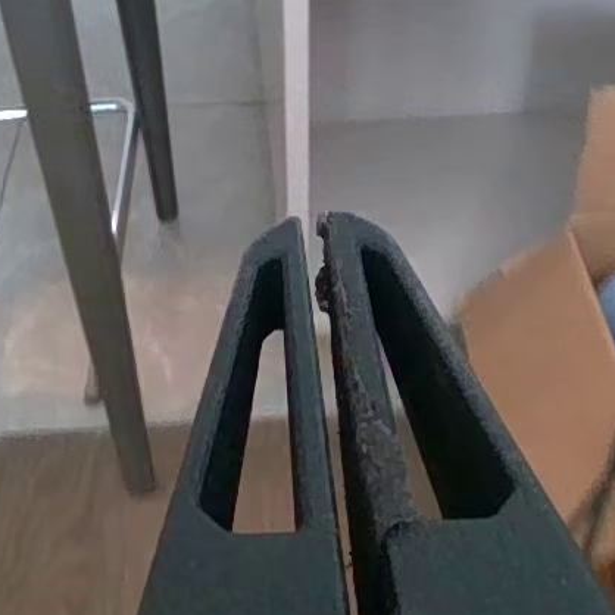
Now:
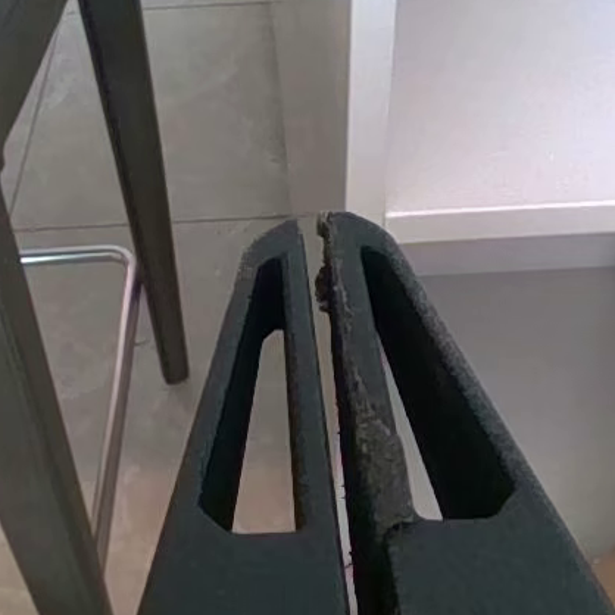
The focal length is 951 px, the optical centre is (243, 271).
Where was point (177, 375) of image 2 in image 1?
[168, 214]
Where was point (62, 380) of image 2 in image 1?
hidden
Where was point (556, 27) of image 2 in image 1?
out of view
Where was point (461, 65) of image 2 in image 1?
out of view
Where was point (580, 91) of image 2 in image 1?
out of view
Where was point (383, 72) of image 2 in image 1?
out of view
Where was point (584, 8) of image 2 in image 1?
out of view
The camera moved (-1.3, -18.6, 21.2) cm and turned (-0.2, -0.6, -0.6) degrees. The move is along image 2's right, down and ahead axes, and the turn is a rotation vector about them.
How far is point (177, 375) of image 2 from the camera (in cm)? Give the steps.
Match in image 1: (168, 214)
Lens distortion: small
Without the rotation = (168, 214) rotated by (0.2, 0.6, 0.6) degrees = (179, 210)
Shift in y = 210 - 375 = -165 px
Pixels from centre = 210 - 271 = -61 px
Depth = (focal length * move down - pixels from centre * move ahead) / shift = (951 * (-18.6) - (-61) * 21.2) / (-165) = (-17688.6 - (-1293.2)) / (-165) = -16395.4 / (-165) = 99.4 cm
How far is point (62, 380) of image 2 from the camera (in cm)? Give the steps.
Match in image 1: hidden, so can't triangulate
Estimated depth: about 100.1 cm
